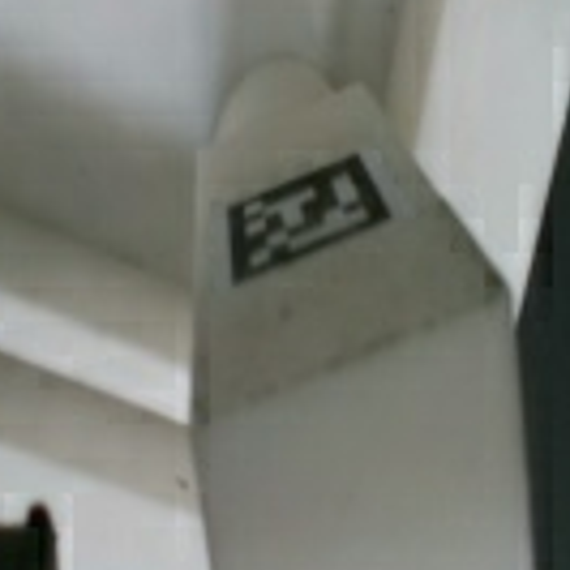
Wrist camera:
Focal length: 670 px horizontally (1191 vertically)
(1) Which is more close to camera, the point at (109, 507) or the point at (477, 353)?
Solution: the point at (477, 353)
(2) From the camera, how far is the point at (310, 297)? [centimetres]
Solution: around 7.5 centimeters
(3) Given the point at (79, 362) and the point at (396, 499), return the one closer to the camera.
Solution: the point at (396, 499)
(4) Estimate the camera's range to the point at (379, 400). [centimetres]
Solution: around 6.5 centimeters
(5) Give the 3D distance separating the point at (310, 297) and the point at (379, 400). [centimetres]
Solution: around 1.3 centimeters
